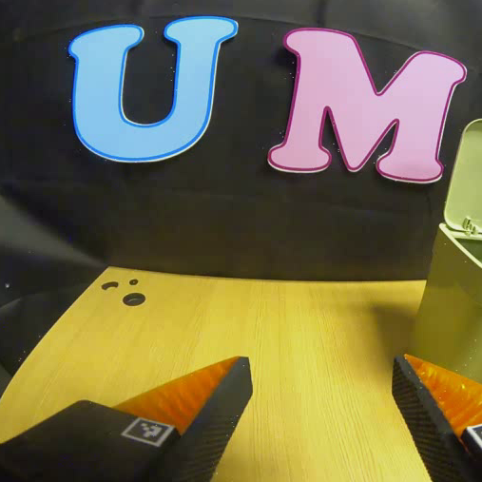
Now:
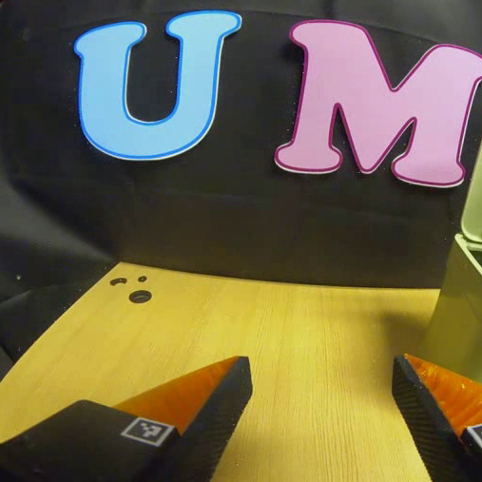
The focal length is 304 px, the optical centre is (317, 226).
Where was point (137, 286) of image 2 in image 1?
[129, 289]
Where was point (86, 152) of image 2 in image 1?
[79, 155]
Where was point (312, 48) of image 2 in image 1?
[304, 54]
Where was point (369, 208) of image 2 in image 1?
[355, 205]
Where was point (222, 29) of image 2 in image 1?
[219, 35]
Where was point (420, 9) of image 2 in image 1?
[404, 18]
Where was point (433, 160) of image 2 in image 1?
[415, 158]
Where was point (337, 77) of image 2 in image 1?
[327, 82]
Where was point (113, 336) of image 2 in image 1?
[112, 338]
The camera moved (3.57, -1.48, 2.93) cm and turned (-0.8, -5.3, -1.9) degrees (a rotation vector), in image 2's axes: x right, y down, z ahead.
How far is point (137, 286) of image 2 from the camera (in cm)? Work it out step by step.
Match in image 1: (129, 289)
Lens distortion: too large to triangulate
Depth by eye ≈ 61.6 cm
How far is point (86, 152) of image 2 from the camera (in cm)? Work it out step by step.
Match in image 1: (79, 155)
Lens distortion: too large to triangulate
Depth by eye ≈ 46.1 cm
